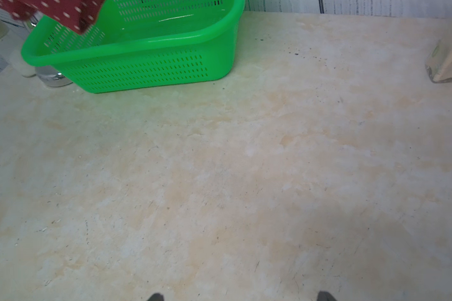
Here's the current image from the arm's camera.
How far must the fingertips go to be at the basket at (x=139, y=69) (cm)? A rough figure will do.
35 cm.
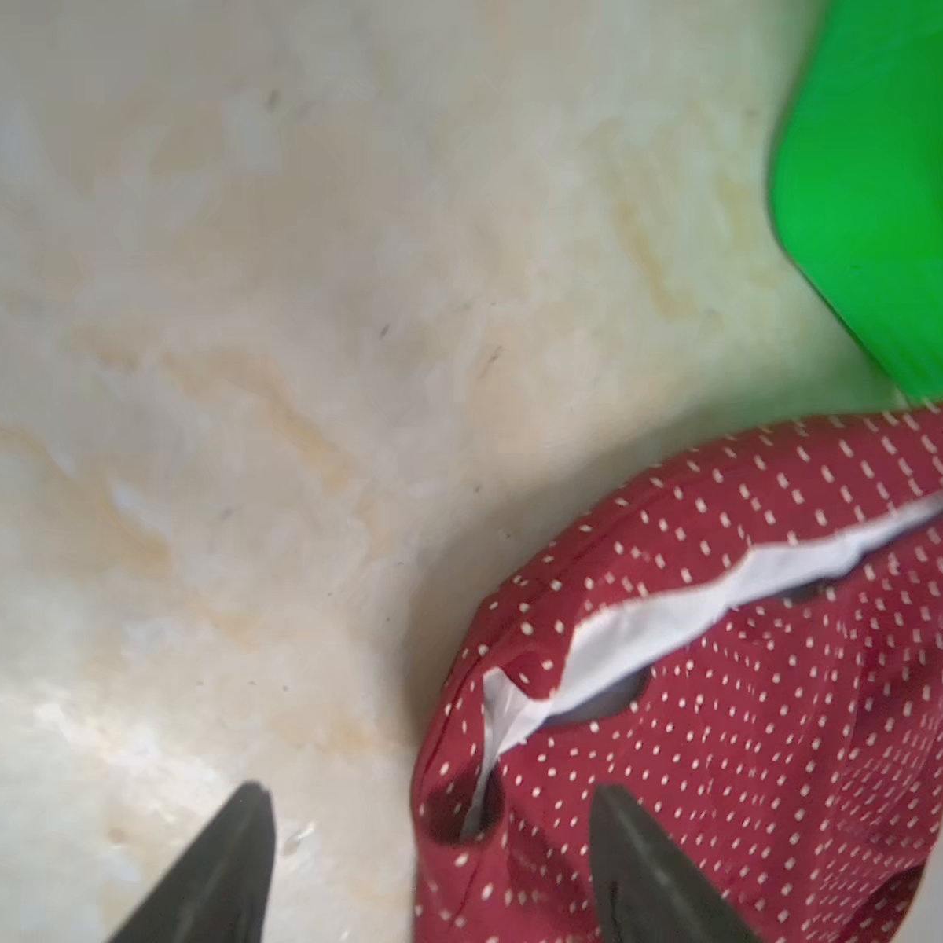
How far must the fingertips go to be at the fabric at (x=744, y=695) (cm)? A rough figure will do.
19 cm.
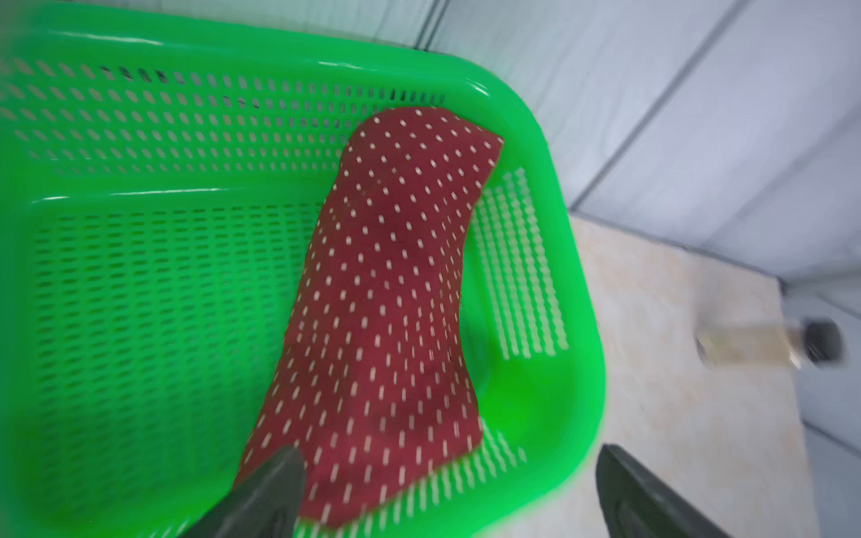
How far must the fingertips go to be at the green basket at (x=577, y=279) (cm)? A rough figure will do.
15 cm.
